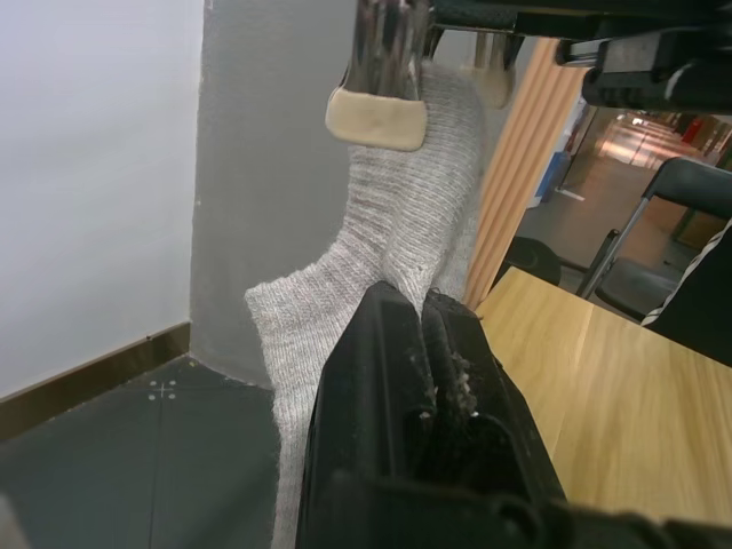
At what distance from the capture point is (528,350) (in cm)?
38.8

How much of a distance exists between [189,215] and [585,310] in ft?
2.428

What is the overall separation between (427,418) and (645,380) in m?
0.380

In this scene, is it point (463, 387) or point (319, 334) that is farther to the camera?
point (319, 334)

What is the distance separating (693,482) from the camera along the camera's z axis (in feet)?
0.934

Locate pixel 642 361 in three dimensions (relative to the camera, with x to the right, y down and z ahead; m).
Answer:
(0.237, 0.077, 0.383)

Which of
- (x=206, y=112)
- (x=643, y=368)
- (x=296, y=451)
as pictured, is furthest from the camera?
(x=206, y=112)

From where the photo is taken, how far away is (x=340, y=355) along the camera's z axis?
0.235 feet

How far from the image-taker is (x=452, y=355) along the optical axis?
0.070m

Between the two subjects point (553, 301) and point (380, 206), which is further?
point (553, 301)

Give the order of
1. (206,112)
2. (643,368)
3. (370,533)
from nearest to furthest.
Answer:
(370,533) → (643,368) → (206,112)

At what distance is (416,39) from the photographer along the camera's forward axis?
0.090m

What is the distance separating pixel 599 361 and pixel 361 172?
1.155 ft

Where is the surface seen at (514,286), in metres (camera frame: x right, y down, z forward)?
(0.158, 0.015, 0.480)

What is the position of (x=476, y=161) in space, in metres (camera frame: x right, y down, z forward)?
(0.025, -0.025, 0.102)

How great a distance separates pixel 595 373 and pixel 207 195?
72.3 cm

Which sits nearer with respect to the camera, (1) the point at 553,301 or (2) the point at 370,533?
(2) the point at 370,533

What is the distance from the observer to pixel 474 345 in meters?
0.073

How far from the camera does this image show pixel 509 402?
0.218ft

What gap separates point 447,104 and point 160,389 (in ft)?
3.575

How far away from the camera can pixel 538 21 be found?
10.1 cm

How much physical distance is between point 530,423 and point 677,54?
81mm

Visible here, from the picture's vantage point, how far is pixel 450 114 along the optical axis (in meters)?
0.097
